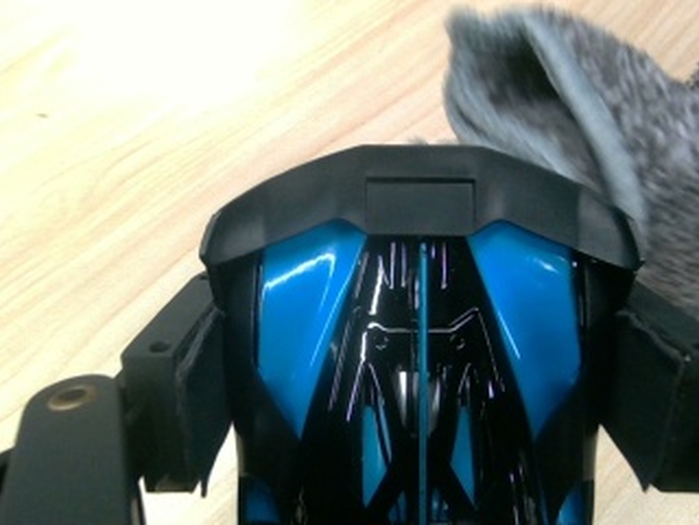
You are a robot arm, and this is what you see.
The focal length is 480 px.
| direct distance the spot at pixel (108, 305)–the spot at pixel (1, 191) (cm) | 7 |
| direct distance the spot at pixel (269, 329)–the spot at pixel (411, 442) (cm) | 3 |
| direct distance the spot at pixel (547, 184)–the spot at pixel (333, 506) (cm) | 6 |
| the spot at pixel (81, 333) vs the spot at pixel (333, 506) farther | spot at pixel (81, 333) |
| the spot at pixel (547, 184) or the spot at pixel (108, 305) farther away | spot at pixel (108, 305) |
